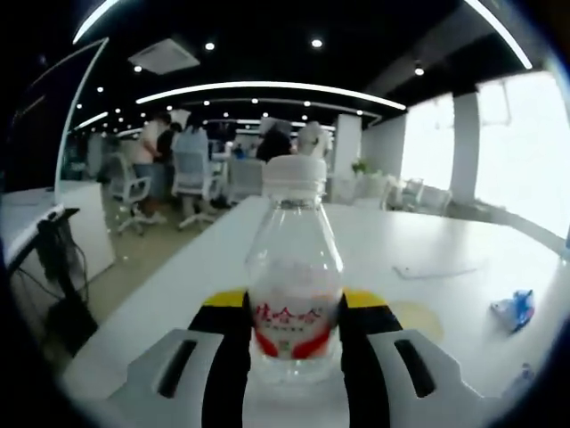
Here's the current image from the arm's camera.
The camera sees point x=279, y=240 at a depth of 9 cm.
In camera coordinates, point x=336, y=151 has a depth of 525 cm.
Depth comparison of point x=280, y=204 and point x=148, y=264: the farther is point x=148, y=264.
The direct distance between point x=280, y=204 and point x=153, y=204 works out to 267 cm.
Checking point x=156, y=265 against point x=321, y=144, the farther from the camera turns out to be point x=321, y=144.
